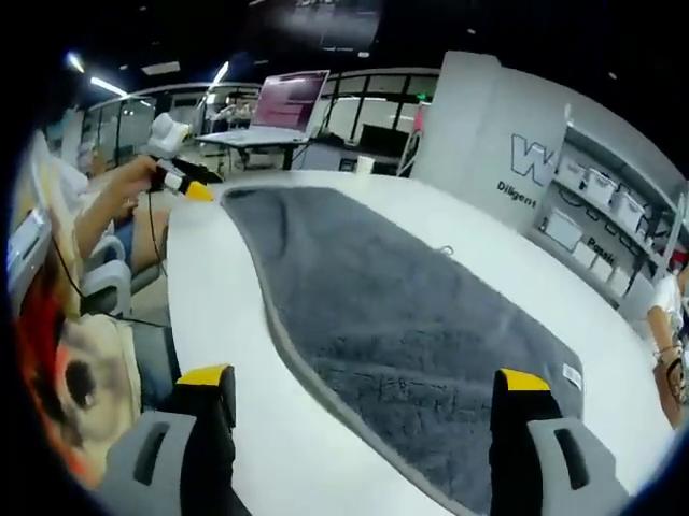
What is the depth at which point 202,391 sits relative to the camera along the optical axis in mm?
67

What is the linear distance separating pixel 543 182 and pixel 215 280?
2.868 m

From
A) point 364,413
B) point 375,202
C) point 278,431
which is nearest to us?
point 278,431

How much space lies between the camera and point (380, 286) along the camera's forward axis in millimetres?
283

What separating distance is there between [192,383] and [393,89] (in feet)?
15.282

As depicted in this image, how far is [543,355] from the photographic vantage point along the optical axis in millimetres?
217

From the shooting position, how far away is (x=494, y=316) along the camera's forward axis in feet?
0.888

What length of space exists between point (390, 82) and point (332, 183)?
4128mm

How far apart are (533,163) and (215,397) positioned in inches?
115.20

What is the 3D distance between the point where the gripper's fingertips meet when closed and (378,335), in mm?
87

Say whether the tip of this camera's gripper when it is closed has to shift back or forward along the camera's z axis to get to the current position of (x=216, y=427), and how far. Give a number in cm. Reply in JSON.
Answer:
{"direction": "back", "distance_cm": 7.5}

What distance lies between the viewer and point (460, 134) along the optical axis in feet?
7.283

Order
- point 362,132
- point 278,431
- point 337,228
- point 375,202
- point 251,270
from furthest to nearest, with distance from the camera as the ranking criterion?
1. point 362,132
2. point 375,202
3. point 337,228
4. point 251,270
5. point 278,431

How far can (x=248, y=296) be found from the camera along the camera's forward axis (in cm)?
22.3

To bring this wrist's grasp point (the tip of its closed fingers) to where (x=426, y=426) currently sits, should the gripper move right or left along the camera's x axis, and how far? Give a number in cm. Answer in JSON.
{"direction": "right", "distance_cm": 4.3}

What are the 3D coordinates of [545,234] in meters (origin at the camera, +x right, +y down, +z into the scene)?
(1.791, -0.311, 1.614)

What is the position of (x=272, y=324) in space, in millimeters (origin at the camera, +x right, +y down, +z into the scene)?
(-80, 54, 201)

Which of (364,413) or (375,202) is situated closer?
(364,413)

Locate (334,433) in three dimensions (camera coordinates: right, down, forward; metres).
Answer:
(-0.016, 0.118, 0.129)

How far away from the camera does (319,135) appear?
2741 mm

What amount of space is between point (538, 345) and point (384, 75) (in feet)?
15.931

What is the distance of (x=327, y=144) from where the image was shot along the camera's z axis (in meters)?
2.333

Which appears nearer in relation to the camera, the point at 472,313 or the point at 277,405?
the point at 277,405

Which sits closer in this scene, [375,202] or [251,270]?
[251,270]

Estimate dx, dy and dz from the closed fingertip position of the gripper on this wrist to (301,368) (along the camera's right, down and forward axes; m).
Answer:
(-0.056, 0.027, 0.042)

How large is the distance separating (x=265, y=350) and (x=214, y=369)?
0.093m

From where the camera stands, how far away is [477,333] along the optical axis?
23.8 cm
